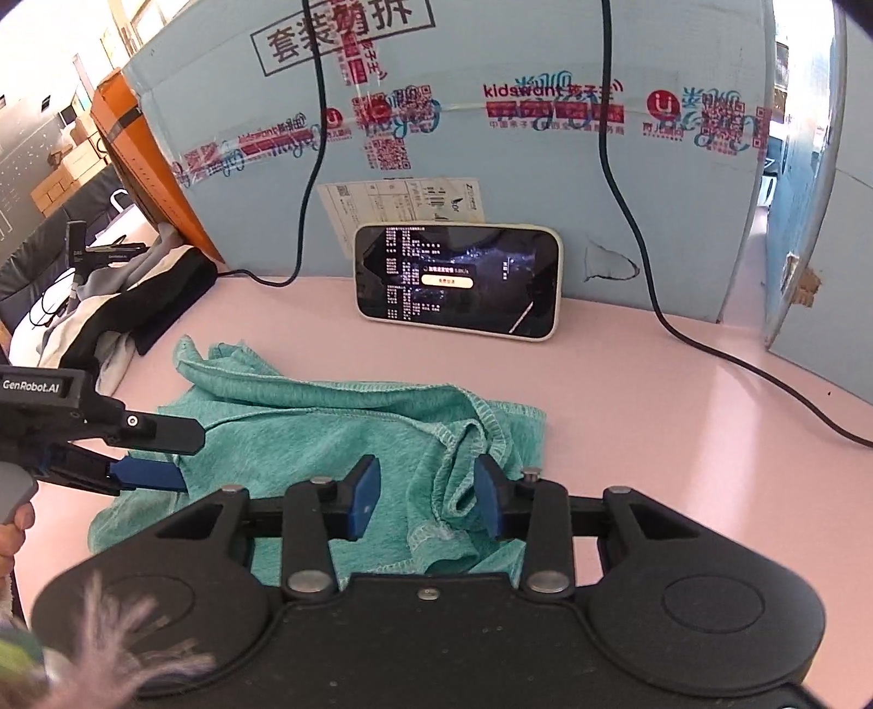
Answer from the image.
1. The green cloth seen at (277, 432) stays put; if you carried the phone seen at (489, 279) there, would you move it right or left across the image?
A) right
B) left
B) left
2. Does the phone span less than 0.17 m in width?
A) Yes
B) No
A) Yes
3. The direction from the phone to the green cloth seen at (277, 432) in the image: down or up?
A) down
B) up
A) down
